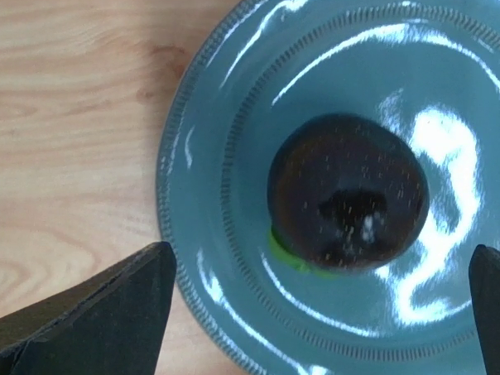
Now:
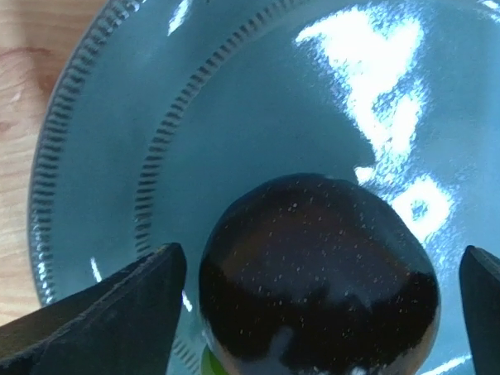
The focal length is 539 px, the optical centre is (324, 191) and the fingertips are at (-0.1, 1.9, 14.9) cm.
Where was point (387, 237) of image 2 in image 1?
[391, 152]
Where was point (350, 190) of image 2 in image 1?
[364, 130]
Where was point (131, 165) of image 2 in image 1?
[227, 119]
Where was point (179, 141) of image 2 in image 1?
[258, 104]
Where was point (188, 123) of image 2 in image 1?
[264, 94]
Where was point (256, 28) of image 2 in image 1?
[312, 39]
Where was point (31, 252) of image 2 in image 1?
[157, 175]
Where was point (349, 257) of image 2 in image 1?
[364, 162]
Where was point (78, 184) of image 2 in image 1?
[192, 127]
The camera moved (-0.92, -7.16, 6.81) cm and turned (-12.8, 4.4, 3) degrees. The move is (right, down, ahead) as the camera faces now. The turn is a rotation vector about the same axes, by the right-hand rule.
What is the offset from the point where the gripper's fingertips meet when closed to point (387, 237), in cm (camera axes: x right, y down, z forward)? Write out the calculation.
Same point in image 1: (391, 152)
Lens distortion: small
With the camera's turn undone = (391, 152) rotated by (12.8, -4.4, -3) degrees = (346, 25)
Disparity in y = 25 - 237 = -212 px
Pixels from centre = 25 - 191 = -166 px
Depth = (focal length * move down - pixels from centre * move ahead) / disparity = (539 * (-7.16) - (-166) * 6.81) / (-212) = (-3859.24 - (-1130.46)) / (-212) = -2728.78 / (-212) = 12.9 cm
Right of the camera = (x - centre x) * depth / focal length = (387 - 324) * 12.9 / 539 = 1.5 cm
Down from the camera = (y - centre y) * depth / focal length = (237 - 191) * 12.9 / 539 = 1.1 cm
From the fingertips = (right, down, depth) - fingertips = (1.5, 1.1, 12.9) - (-0.1, 1.9, 14.9) = (1.6, -0.8, -2.0) cm
Between the fingers? no
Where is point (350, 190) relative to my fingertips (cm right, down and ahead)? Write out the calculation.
Same point in image 1: (364, 130)
Lens distortion: small
With the camera's turn undone = (364, 130) rotated by (12.8, -4.4, -3) degrees = (317, 2)
Disparity in y = 2 - 190 = -188 px
Pixels from centre = 2 - 191 = -189 px
Depth = (focal length * move down - pixels from centre * move ahead) / disparity = (539 * (-7.16) - (-189) * 6.81) / (-188) = (-3859.24 - (-1287.09)) / (-188) = -2572.15 / (-188) = 13.7 cm
Right of the camera = (x - centre x) * depth / focal length = (350 - 324) * 13.7 / 539 = 0.7 cm
Down from the camera = (y - centre y) * depth / focal length = (190 - 191) * 13.7 / 539 = 0.0 cm
From the fingertips = (right, down, depth) - fingertips = (0.7, 0.0, 13.7) - (-0.1, 1.9, 14.9) = (0.8, -1.9, -1.2) cm
Between the fingers? no
